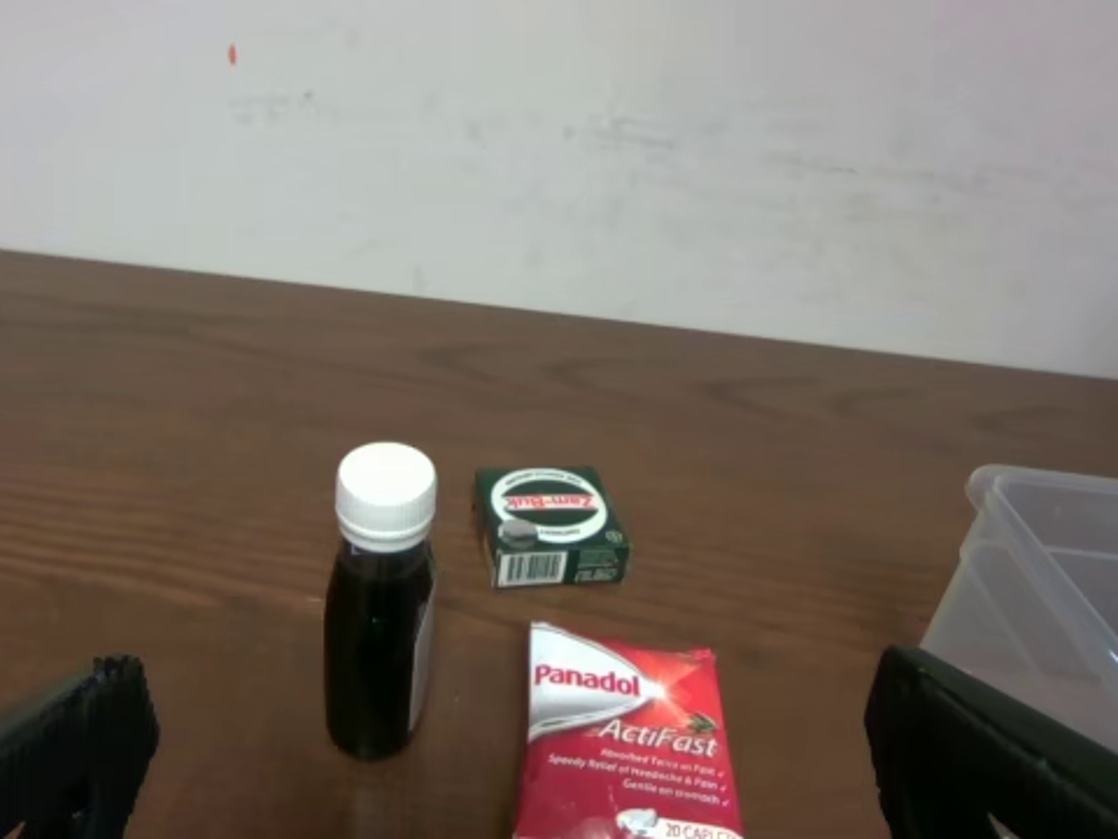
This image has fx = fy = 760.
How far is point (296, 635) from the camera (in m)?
0.311
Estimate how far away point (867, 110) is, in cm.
51.6
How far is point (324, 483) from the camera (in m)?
0.400
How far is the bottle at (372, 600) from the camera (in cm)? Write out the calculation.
Real size ≈ 3.3 cm
Opposite edges: (328, 598), (432, 604)
Size in the image = sqrt((432 - 328)^2 + (604 - 598)^2) = 104 px
Depth = focal length * real size / size in the image = 760 * 3.3 / 104 = 24.1 cm
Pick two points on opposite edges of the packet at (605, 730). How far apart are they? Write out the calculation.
Real size ≈ 6.6 cm
Opposite edges: (529, 730), (723, 730)
Size in the image = 723 - 529 = 194 px
